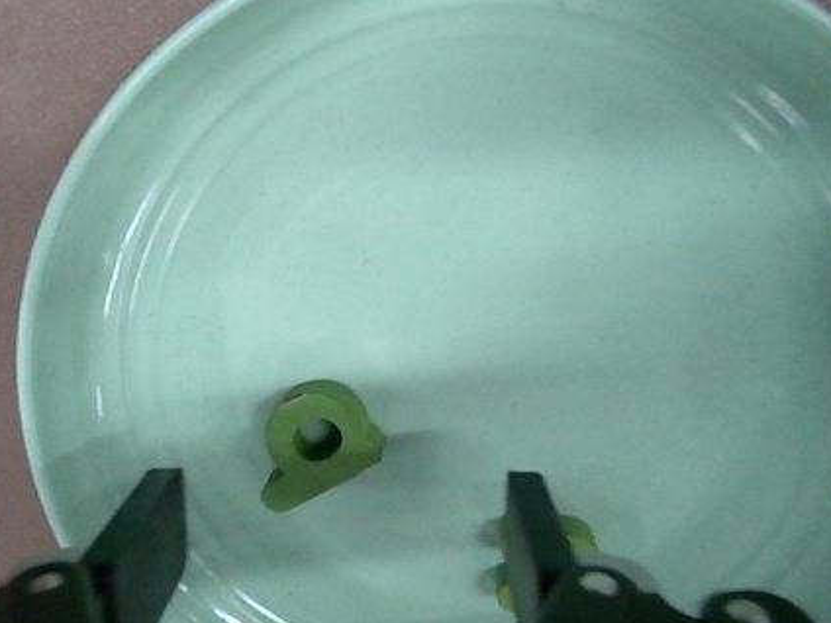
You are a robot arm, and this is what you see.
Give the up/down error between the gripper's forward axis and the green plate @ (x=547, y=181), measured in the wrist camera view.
up: 0.075 meters

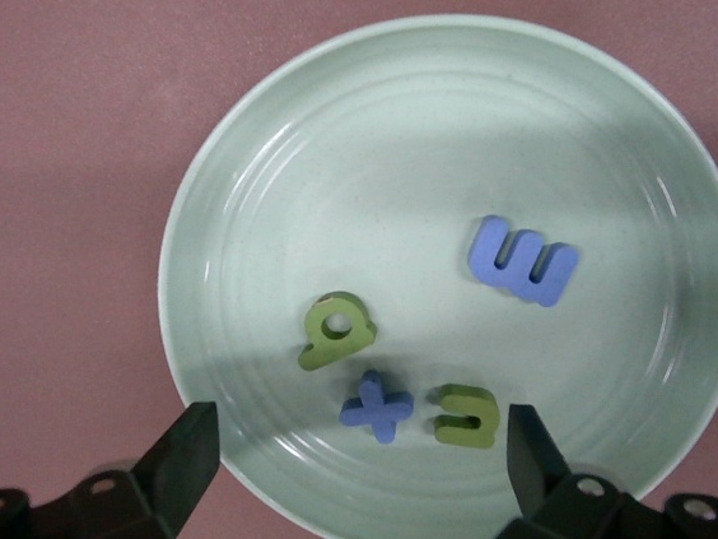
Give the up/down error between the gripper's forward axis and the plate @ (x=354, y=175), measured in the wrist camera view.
up: 0.086 meters

